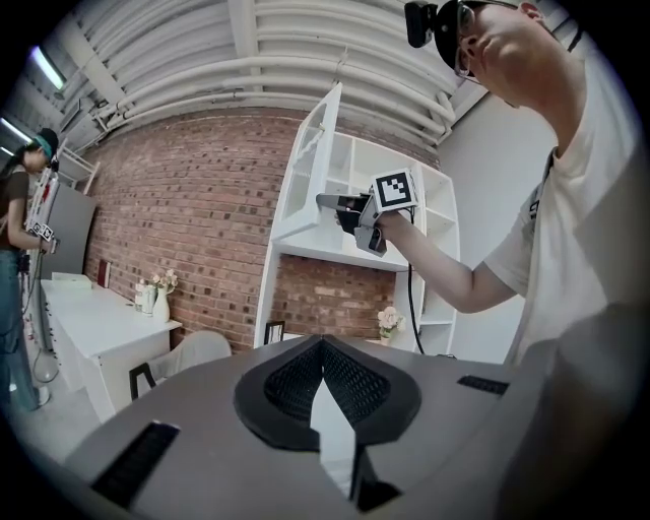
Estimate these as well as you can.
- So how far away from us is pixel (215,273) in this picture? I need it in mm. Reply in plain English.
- Seen from the camera, pixel (215,273) lies at a depth of 785 mm.
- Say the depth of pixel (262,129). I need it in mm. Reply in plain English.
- Judging by eye, pixel (262,129) is 929 mm from the camera.
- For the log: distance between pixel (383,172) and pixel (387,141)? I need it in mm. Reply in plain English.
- A straight line from pixel (383,172) to pixel (387,141) would be 557 mm long.
